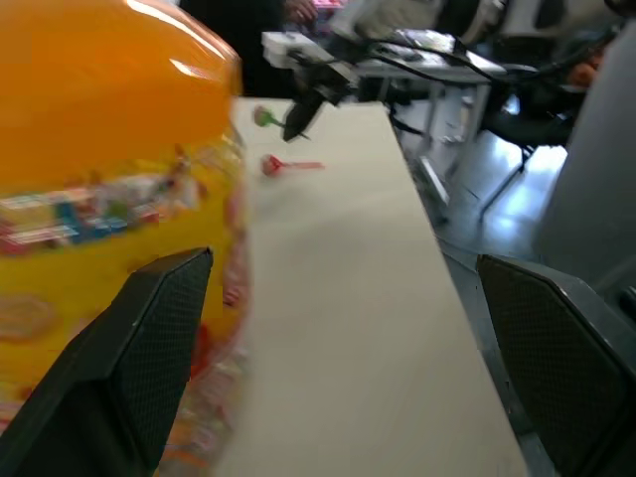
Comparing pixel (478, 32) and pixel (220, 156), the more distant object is pixel (478, 32).
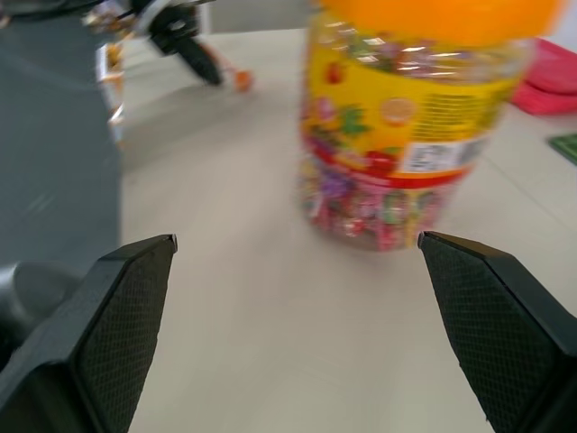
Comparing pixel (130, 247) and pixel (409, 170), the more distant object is pixel (409, 170).
